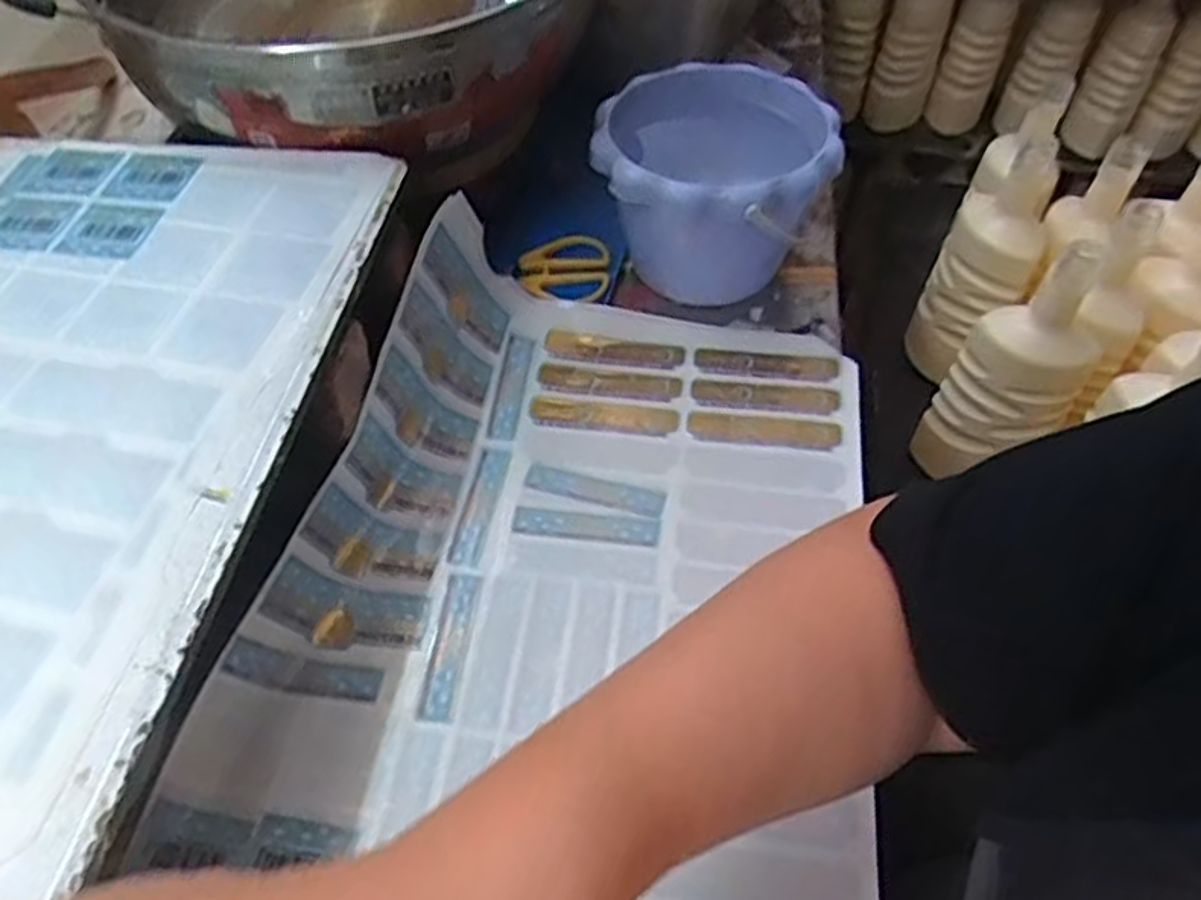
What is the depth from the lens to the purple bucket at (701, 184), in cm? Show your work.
Edge pixels: (589, 165), (843, 165)
Real span across the line of sight ≈ 17.8 cm
Span in pixels = 843 - 589 = 254 px
Focal length ≈ 920 px
Distance = focal length * real span / span in pixels = 920 * 17.8 / 254 = 64.5 cm
